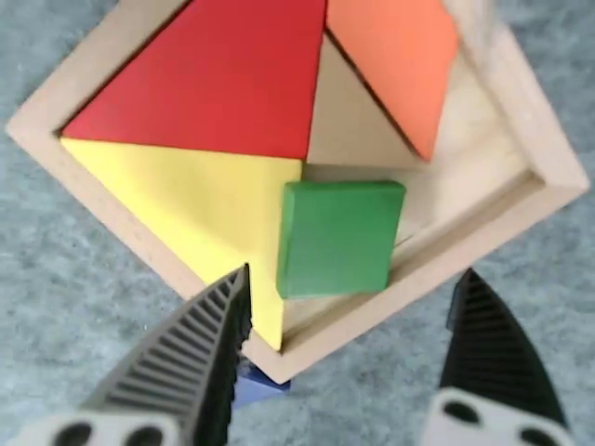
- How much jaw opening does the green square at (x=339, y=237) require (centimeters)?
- about 3.5 centimeters
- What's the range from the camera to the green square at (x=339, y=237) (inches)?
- about 5.0 inches
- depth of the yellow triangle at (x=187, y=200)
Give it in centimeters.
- about 12.8 centimeters
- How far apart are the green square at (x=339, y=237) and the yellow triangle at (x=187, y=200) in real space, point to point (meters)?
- about 0.048 meters
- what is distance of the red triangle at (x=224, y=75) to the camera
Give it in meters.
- about 0.114 meters
